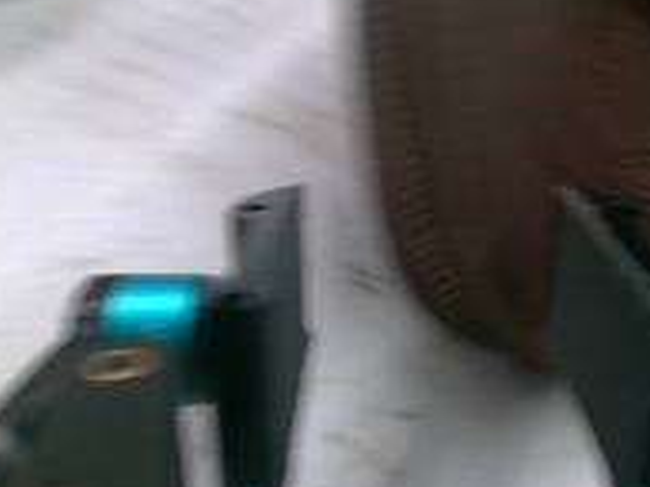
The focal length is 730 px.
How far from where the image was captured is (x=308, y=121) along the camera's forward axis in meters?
0.181

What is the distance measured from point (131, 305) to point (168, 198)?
0.076m

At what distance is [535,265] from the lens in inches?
4.99

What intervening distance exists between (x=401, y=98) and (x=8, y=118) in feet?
0.301

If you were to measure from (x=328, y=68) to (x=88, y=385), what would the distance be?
0.142 m

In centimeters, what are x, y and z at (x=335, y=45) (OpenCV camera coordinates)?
(0.3, -5.6, 20.4)

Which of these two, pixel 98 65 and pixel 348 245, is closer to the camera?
pixel 348 245

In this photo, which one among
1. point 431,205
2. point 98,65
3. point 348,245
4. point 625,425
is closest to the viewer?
point 625,425

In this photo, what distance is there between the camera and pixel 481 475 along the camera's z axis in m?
0.129

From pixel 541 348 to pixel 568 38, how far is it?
0.062 meters

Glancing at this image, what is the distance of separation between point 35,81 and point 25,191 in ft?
0.114

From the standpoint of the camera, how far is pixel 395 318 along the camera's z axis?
0.485ft

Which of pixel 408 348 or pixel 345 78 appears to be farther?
pixel 345 78

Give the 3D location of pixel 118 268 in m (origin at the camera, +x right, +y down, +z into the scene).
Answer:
(-0.040, 0.005, 0.144)

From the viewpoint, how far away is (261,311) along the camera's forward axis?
3.15 inches

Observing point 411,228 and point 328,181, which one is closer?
point 411,228

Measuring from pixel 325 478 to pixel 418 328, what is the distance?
0.038 metres

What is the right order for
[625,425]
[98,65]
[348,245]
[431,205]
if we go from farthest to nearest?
[98,65]
[348,245]
[431,205]
[625,425]

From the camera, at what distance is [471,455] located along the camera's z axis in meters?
0.132

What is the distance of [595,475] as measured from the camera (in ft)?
0.436

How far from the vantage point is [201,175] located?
0.536 feet

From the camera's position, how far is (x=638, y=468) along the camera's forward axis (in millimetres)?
78

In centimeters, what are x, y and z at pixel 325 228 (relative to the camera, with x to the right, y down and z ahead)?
(0.0, -0.3, 16.0)
